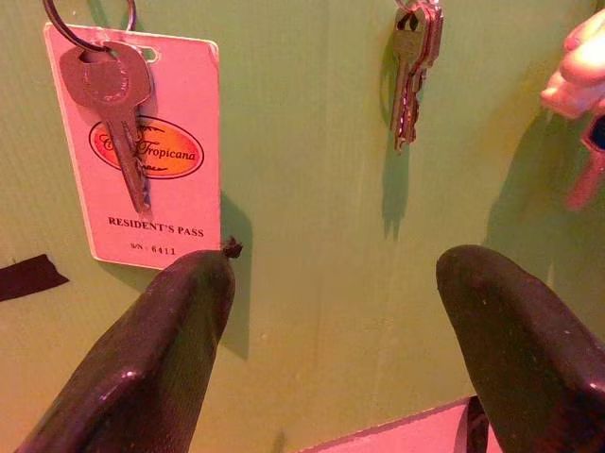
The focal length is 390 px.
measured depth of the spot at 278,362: 215 mm
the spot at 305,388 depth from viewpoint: 234 mm
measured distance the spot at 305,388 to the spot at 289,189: 135 mm
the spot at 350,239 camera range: 189 mm
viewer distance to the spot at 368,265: 201 mm
